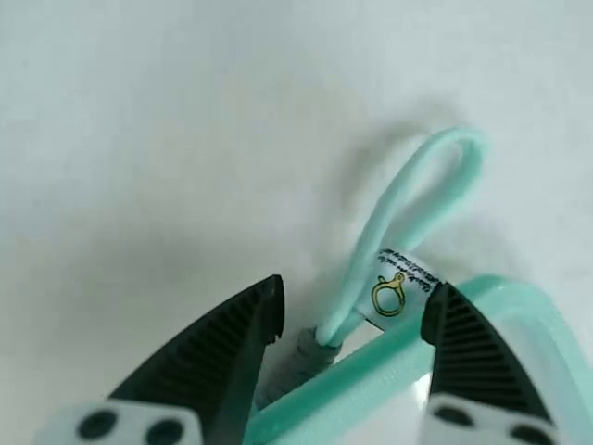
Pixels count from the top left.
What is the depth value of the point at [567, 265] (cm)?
18.2 centimetres
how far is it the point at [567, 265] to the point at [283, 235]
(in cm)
12.4 centimetres
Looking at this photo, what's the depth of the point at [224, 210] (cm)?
17.1 centimetres
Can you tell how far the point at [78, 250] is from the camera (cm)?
17.0 centimetres
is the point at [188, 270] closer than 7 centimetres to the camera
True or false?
false
